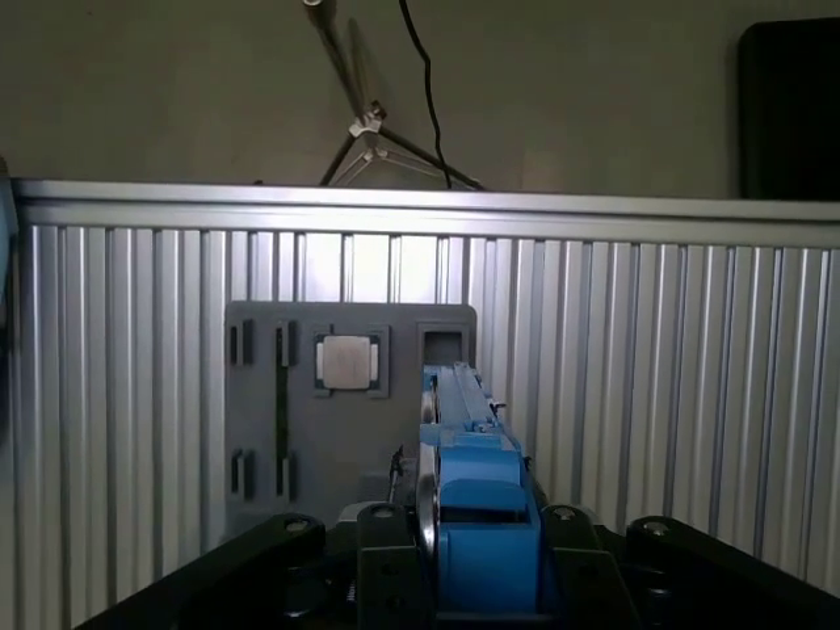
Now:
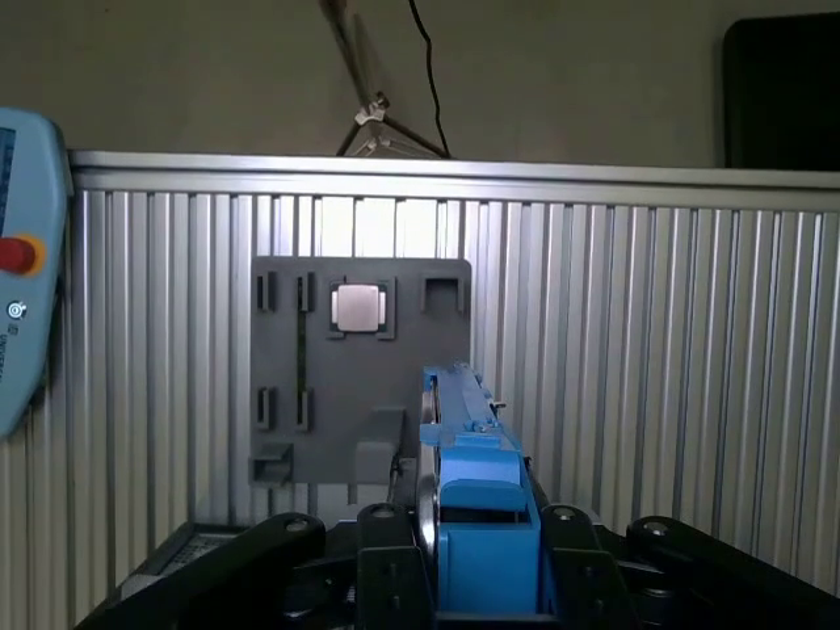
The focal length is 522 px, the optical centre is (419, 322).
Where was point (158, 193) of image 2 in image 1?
[118, 228]
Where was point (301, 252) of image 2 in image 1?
[282, 297]
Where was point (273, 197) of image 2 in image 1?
[250, 233]
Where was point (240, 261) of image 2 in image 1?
[213, 307]
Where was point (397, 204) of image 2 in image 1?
[391, 240]
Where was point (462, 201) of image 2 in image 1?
[466, 238]
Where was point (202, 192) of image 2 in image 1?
[169, 227]
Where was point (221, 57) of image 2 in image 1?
[210, 63]
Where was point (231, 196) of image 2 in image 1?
[202, 231]
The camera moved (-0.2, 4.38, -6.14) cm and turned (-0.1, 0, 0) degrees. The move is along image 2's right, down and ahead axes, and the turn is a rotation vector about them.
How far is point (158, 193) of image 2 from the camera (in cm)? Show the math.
In image 1: (118, 228)
Lens distortion: small
Without the rotation = (118, 228) rotated by (0.1, 0, 0) degrees = (118, 227)
Disparity in x = 118 - 158 = -40 px
Pixels from centre = 118 - 419 = -301 px
Depth = (focal length * move right - pixels from centre * move ahead) / disparity = (522 * (-0.2) - (-301) * (-6.14)) / (-40) = (-104.4 - 1848.14) / (-40) = -1952.54 / (-40) = 48.8 cm
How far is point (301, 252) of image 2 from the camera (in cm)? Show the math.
In image 1: (282, 297)
Lens distortion: small
Without the rotation = (282, 297) rotated by (0.1, 0, 0) degrees = (282, 296)
Disparity in y = 296 - 252 = 44 px
Pixels from centre = 296 - 322 = -26 px
Depth = (focal length * move down - pixels from centre * move ahead) / disparity = (522 * 4.38 - (-26) * (-6.14)) / 44 = (2286.36 - 159.64) / 44 = 2126.72 / 44 = 48.3 cm
